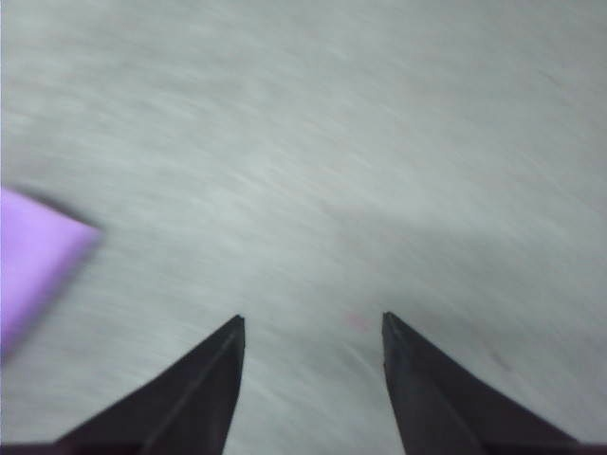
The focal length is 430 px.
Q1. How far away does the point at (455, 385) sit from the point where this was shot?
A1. 8.4 cm

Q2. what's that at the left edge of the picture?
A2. It's a purple object with a corner showing, and the rest of it is out of frame.

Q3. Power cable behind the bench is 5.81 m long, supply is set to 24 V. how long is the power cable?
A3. The power cable is 5.81 m long.

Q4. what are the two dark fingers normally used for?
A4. They're used to grip and pick things up.

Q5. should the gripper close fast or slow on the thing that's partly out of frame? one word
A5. Slow

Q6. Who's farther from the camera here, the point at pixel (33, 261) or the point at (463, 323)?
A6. the point at pixel (33, 261)

